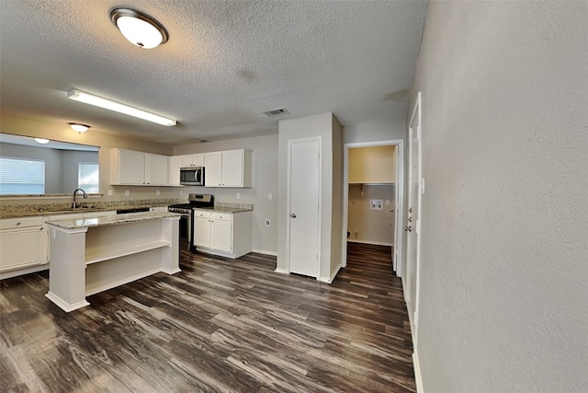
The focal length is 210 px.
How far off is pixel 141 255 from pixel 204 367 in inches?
86.4

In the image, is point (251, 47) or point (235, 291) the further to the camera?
point (235, 291)

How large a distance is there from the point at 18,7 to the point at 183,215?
3484 mm

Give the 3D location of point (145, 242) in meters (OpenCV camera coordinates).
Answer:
(-2.11, 0.65, 3.06)

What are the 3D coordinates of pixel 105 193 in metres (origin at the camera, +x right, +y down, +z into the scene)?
(-3.77, -0.06, 4.30)

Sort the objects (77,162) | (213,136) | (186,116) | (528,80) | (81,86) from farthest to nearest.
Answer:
(77,162)
(213,136)
(186,116)
(81,86)
(528,80)

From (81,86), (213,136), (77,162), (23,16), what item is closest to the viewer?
(23,16)

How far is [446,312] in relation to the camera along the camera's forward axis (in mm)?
878

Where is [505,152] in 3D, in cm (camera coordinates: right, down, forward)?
(47, -10, 48)

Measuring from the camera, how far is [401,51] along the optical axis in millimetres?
1719

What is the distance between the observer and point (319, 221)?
10.2 feet

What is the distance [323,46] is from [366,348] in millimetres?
2451

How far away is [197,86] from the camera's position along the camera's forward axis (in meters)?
2.31

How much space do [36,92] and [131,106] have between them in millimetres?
891

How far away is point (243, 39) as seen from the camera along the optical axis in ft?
5.25

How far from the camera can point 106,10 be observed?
1.36m

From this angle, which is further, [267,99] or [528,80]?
[267,99]

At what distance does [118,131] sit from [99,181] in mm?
1088

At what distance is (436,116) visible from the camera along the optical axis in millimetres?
1124

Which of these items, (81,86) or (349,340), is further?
(81,86)

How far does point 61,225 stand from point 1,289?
149 cm

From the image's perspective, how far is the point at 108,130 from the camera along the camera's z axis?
13.2 feet

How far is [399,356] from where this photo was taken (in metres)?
1.69
